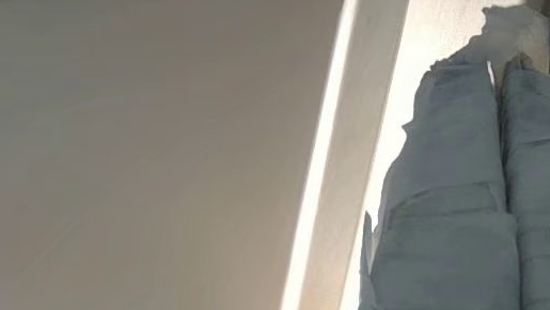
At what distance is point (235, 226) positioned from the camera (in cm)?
62.3

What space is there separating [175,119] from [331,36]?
14.1cm

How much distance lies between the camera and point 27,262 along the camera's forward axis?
59.4 cm

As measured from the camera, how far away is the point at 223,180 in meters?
0.600

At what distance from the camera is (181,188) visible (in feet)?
1.953

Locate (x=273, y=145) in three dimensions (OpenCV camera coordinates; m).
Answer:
(0.002, -0.008, 0.598)

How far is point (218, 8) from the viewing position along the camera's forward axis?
0.548 meters

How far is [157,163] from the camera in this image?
582 millimetres

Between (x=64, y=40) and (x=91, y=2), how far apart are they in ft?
0.109

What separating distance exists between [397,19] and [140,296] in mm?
318

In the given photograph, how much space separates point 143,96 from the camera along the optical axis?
1.840ft

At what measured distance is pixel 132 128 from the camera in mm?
568

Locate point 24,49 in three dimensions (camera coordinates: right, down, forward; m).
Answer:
(-0.173, -0.076, 0.533)

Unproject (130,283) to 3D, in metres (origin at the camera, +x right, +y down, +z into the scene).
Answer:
(-0.115, 0.106, 0.616)

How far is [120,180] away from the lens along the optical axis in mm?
582
